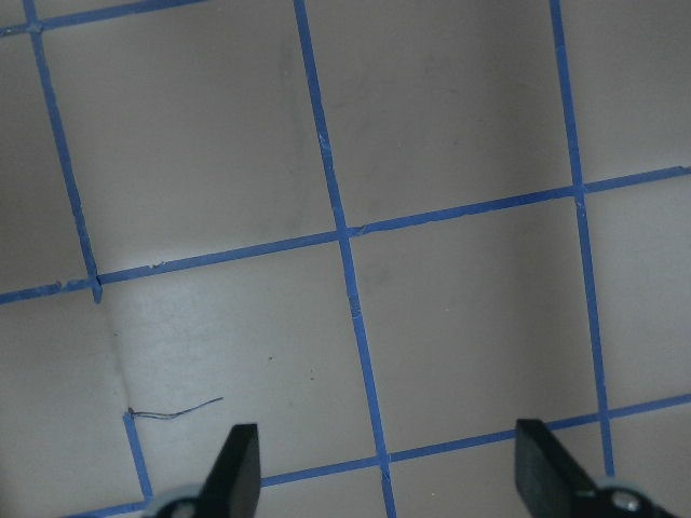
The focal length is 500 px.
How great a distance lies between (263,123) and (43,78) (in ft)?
0.679

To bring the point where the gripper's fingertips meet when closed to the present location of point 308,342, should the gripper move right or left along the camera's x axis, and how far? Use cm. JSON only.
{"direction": "left", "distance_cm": 5.5}

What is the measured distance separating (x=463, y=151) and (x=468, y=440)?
0.978 feet

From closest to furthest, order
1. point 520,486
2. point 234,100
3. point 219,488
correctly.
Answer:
1. point 219,488
2. point 520,486
3. point 234,100

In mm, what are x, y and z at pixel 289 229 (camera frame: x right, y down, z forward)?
(-61, -26, 488)

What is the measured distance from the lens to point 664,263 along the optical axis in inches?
20.05

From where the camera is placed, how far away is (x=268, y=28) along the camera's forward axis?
0.465m

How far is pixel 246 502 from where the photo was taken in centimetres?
13.0

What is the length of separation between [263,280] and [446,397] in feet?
0.731

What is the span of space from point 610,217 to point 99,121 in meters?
0.505

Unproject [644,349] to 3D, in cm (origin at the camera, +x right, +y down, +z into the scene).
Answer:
(30.5, 9.8, 51.9)

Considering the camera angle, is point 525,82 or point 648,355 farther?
point 648,355

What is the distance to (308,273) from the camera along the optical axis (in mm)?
494

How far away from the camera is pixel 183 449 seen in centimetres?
51.0

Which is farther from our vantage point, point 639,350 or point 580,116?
point 639,350

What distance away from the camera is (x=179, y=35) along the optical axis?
18.18 inches

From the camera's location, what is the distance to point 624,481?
537 mm

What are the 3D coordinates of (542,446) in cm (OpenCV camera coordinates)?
(5.0, 5.0, 13.0)

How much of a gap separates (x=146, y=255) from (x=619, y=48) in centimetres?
50.1

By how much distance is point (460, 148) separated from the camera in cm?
48.6

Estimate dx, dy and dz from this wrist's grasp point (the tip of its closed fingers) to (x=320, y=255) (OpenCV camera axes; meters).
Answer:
(-0.042, -0.060, 0.333)

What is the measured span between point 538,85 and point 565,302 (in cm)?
21.8

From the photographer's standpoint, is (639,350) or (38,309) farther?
(639,350)

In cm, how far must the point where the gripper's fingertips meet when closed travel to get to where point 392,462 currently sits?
39.6

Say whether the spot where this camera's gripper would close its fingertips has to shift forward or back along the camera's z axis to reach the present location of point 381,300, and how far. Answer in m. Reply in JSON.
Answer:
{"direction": "forward", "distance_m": 0.341}

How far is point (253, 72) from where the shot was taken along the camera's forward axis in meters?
0.469

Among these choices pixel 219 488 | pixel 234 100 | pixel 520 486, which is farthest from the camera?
pixel 234 100
